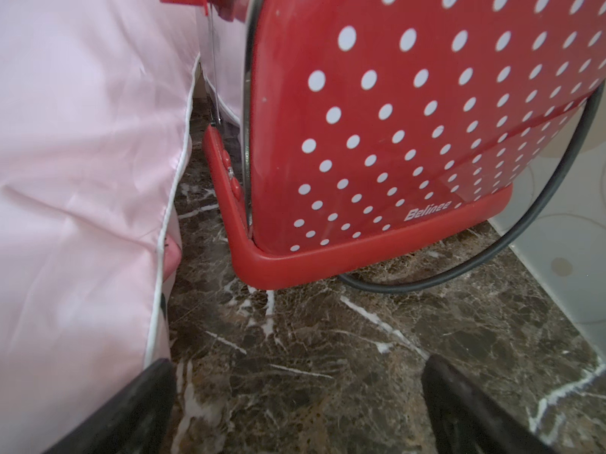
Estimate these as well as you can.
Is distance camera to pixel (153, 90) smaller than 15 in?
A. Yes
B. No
A
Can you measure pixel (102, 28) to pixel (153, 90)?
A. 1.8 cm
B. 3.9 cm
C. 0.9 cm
B
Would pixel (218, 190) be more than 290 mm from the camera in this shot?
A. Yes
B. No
B
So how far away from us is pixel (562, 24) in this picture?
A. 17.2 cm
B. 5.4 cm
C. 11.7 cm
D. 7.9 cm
C
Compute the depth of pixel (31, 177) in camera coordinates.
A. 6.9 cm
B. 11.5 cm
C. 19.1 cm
B
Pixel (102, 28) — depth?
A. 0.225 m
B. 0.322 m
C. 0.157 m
C
